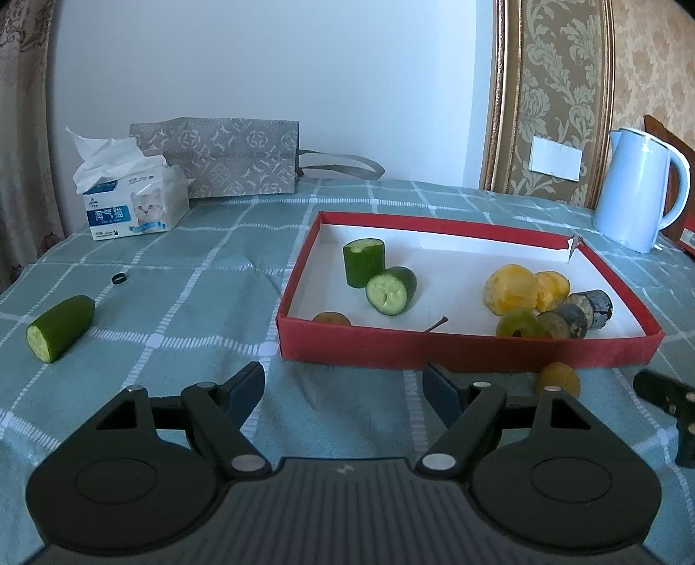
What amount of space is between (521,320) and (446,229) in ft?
0.54

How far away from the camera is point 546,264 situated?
0.33 metres

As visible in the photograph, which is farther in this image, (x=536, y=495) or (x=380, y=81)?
(x=380, y=81)

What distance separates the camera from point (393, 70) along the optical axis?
0.63 metres

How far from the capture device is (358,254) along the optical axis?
0.25 m

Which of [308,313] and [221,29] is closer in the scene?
[308,313]

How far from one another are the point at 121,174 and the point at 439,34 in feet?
2.42

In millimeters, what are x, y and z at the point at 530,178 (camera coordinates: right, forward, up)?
(459, 679, 276)

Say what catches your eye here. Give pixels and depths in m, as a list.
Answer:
- teal checked tablecloth [208, 278]: 0.274 m
- white floor [441, 279]: 0.287 m

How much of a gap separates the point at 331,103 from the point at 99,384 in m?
0.72

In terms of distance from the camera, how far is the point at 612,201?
45.2 centimetres

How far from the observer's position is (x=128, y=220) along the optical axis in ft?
1.12

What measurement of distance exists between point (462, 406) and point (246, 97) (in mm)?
793

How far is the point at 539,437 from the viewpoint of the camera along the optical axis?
0.06 m

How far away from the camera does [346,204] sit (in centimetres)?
45.2

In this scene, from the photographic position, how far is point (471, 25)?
55.8cm

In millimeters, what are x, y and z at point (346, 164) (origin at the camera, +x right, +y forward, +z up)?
(3, 583, 236)
